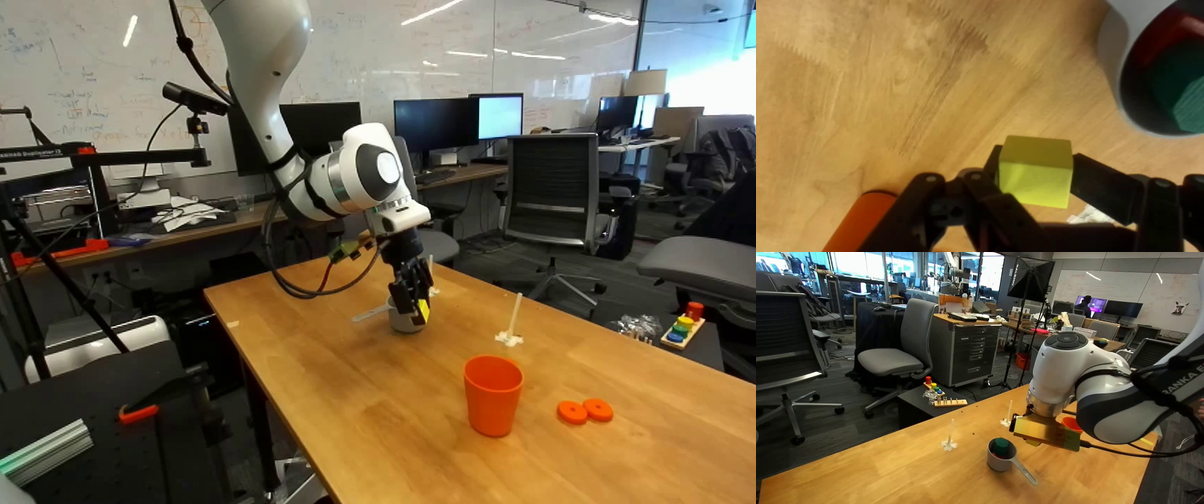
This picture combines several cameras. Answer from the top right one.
- The yellow cube @ [1035, 186] or the spot at [1166, 152], farther from camera?
- the spot at [1166, 152]
- is the spot at [1069, 22] closer than 90mm to the camera
Write 1 for yes and 0 for no.
- 0
- Quick one: how much further out is the spot at [979, 85] than the spot at [1173, 125]?
- 53mm
